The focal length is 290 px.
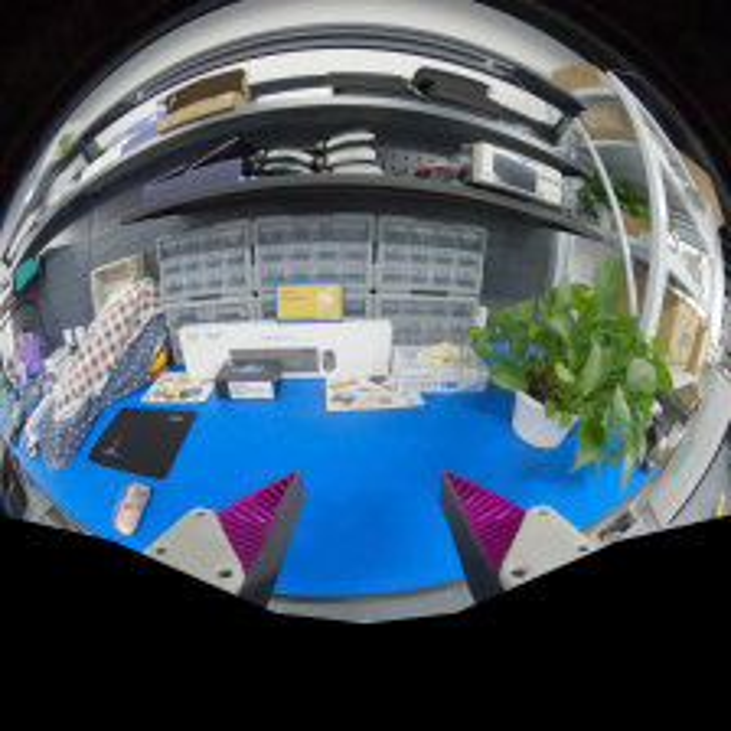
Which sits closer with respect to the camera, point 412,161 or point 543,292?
point 412,161

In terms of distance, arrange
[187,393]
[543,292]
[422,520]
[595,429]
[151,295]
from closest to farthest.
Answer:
[595,429]
[422,520]
[187,393]
[151,295]
[543,292]

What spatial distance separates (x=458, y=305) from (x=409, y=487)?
1.650 feet

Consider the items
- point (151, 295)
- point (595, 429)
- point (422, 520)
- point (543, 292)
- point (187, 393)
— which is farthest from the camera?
point (543, 292)

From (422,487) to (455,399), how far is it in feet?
0.907

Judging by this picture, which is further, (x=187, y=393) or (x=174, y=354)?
(x=174, y=354)

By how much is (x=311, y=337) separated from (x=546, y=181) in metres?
0.647

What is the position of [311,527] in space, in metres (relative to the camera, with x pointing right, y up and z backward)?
(-0.075, -0.222, -0.341)

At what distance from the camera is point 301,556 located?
0.297m

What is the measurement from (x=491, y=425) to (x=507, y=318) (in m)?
0.223

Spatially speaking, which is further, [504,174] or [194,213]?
[194,213]

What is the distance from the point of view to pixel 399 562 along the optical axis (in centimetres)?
29.4

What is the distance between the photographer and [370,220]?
59.8cm

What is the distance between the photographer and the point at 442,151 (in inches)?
25.12

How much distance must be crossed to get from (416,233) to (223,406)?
0.598 meters

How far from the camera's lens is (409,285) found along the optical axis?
0.684 metres

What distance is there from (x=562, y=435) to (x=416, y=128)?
2.588 feet

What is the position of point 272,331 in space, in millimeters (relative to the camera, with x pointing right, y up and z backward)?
(-217, 78, -637)

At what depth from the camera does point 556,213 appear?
0.467m

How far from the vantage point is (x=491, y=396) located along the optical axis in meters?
0.642

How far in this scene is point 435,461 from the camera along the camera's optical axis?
1.511ft

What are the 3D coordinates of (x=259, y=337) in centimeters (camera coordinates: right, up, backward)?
(-25.1, 6.3, -64.0)

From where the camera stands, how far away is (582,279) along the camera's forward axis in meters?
0.861
